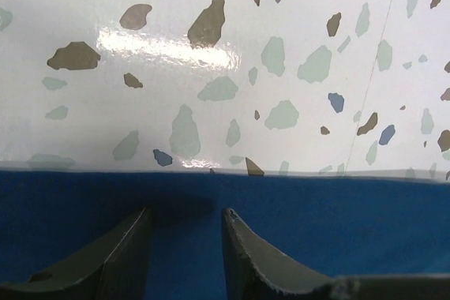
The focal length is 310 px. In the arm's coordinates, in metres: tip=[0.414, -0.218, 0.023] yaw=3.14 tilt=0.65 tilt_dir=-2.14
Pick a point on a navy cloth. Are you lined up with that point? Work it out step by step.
Navy cloth: at (13, 223)
Where the gripper would land if it went straight down: (178, 205)
Gap right in the image ≈ -0.073 m
Gap up in the image ≈ 0.004 m
Image right, in the arm's axes = (cos(yaw), sin(yaw)) = (cos(3.14), sin(3.14)) = (-1.000, 0.002)
Image up, in the arm's axes = (-sin(yaw), cos(yaw)) = (-0.002, -1.000)
Move = gap right × image right + gap up × image up = -0.073 × (-1.000, 0.002) + 0.004 × (-0.002, -1.000) = (0.073, -0.004) m
Target = tip + move = (0.414, -0.218) + (0.073, -0.004) = (0.487, -0.222) m
Distance to move = √(0.073² + (-0.004)²) = 0.073 m
Lined up (within 0.02 m)? 0.073 ≥ 0.02, so no
